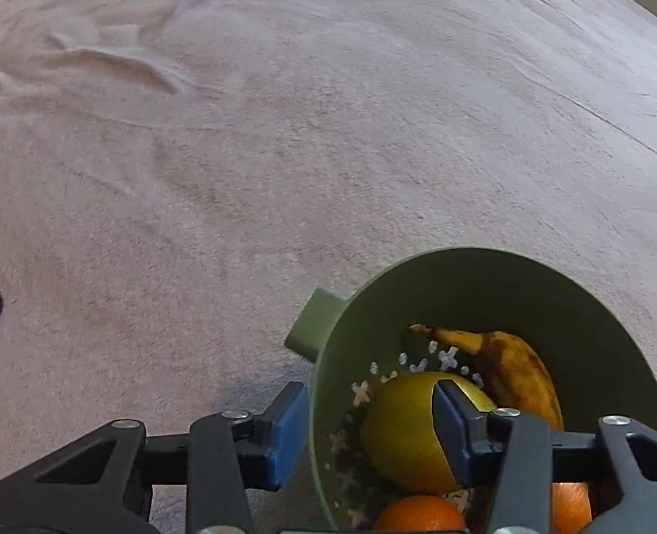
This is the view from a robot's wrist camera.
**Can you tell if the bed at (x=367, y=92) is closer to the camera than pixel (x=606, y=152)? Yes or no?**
Yes.

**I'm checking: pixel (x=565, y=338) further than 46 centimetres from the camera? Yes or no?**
No.

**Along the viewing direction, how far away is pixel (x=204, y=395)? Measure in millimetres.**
252 millimetres.

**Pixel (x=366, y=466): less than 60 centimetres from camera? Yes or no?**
Yes.

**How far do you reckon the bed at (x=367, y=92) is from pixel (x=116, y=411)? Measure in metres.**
0.341 metres.

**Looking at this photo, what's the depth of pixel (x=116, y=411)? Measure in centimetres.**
23.4 centimetres.

